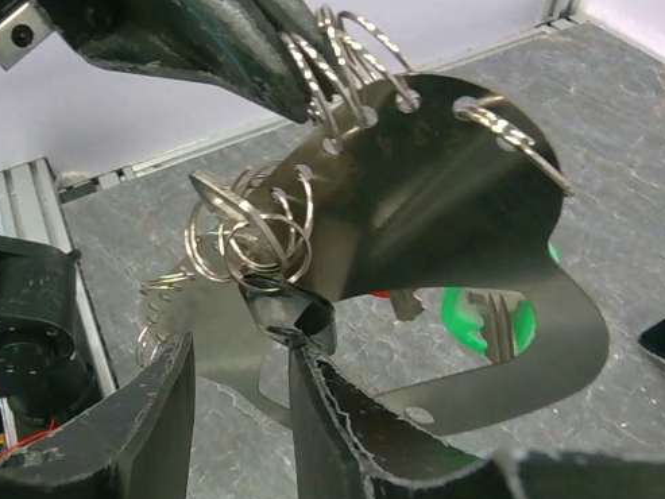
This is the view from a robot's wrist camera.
- For this image, is the surface at <146, 16> less than 7 in away from the camera? True or false?
- True
- Assess if the surface at <610, 433> is at a larger distance from the camera than the surface at <367, 452>. True or false?
- True
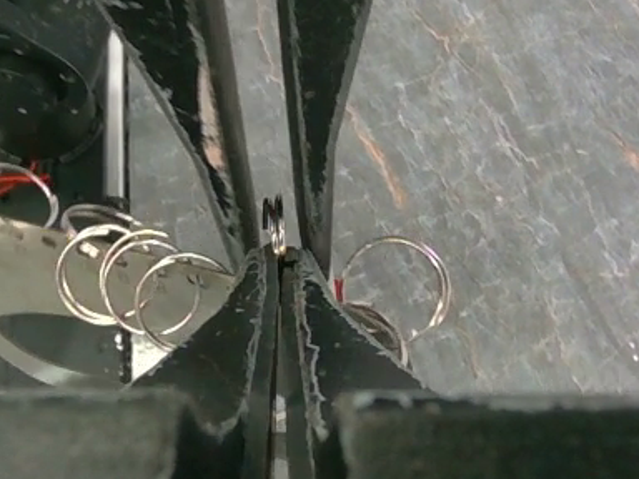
- For this image, is the surface at <195, 32> less than 3 in away from the camera? True or false?
- False
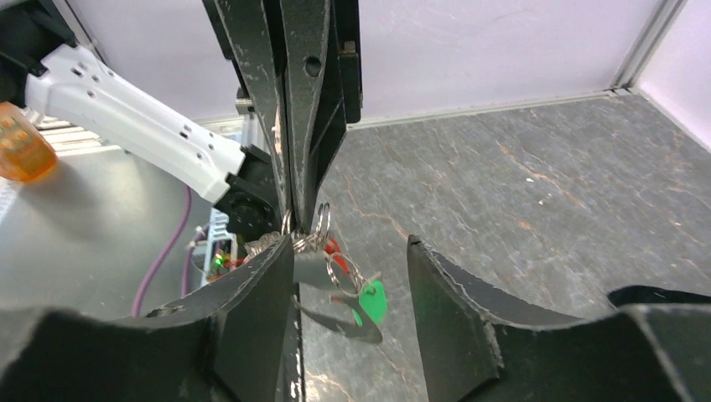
- For this image, is the surface at <29, 222> less than 50 in away from the camera? True or false?
- True
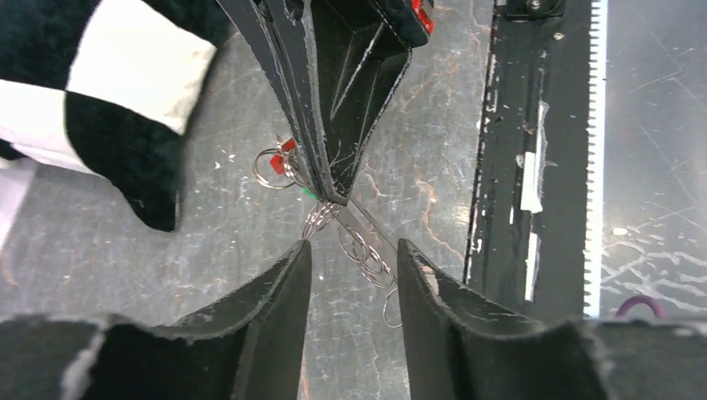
- For this image, is the surface at <334, 72> less than 8 in away from the camera? True or false?
- True
